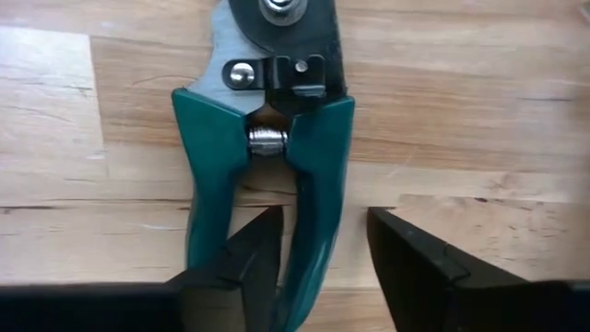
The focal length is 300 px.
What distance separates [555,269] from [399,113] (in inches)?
4.39

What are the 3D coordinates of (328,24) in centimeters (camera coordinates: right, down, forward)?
(0.7, -3.7, 7.7)

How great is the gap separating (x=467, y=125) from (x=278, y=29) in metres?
0.076

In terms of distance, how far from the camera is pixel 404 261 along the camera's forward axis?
77 millimetres

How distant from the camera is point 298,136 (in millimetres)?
85

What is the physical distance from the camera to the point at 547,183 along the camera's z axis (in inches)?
4.74

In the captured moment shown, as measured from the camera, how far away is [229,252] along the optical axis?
71 millimetres

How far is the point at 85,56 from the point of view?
0.284 ft

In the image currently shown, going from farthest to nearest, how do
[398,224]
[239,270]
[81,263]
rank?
1. [81,263]
2. [398,224]
3. [239,270]

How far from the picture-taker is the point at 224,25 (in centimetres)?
7.8

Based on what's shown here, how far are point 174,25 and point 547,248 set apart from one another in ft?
0.562

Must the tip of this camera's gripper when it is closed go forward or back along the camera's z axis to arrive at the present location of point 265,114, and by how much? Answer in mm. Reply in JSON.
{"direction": "back", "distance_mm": 24}

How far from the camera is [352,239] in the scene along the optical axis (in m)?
0.117

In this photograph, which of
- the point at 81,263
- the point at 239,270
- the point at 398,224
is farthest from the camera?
the point at 81,263

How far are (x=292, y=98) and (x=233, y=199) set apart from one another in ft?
0.117

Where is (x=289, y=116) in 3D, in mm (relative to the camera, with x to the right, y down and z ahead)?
(-3, -14, 83)

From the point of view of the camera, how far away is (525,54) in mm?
101

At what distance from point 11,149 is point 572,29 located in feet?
0.613

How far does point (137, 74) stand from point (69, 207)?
0.054 m

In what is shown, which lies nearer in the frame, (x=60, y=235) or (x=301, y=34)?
(x=301, y=34)

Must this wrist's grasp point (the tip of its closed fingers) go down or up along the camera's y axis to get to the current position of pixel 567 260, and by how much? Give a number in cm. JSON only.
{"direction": "down", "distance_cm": 2.4}

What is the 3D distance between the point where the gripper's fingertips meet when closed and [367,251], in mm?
24

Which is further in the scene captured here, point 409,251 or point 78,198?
point 78,198

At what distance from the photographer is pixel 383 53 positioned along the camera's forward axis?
0.095 metres

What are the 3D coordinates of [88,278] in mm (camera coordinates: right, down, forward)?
(-81, 42, 113)

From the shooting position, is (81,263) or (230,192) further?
(81,263)

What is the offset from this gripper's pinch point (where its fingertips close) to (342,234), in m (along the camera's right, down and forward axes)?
(0.005, 0.007, 0.006)
